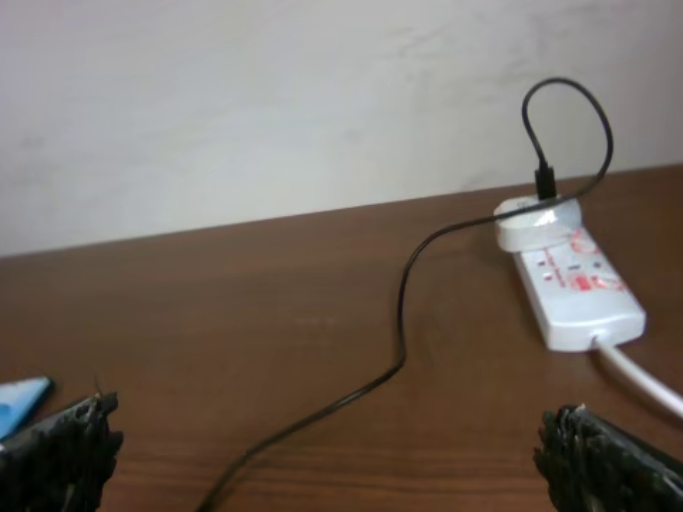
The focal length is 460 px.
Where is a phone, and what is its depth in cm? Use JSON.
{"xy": [6, 403], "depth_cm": 40.7}
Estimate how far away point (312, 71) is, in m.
0.564
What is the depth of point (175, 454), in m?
0.325
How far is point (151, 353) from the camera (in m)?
0.442
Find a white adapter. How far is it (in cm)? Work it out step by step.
Pixel: (588, 312)
Endpoints: (533, 311), (619, 279)
Apparent size = √((619 − 533)² + (311 − 279)²) = 92 px
Actual size ≈ 7.1 cm
Depth = focal length × actual size / apparent size = 460 × 7.1 / 92 = 35.5 cm
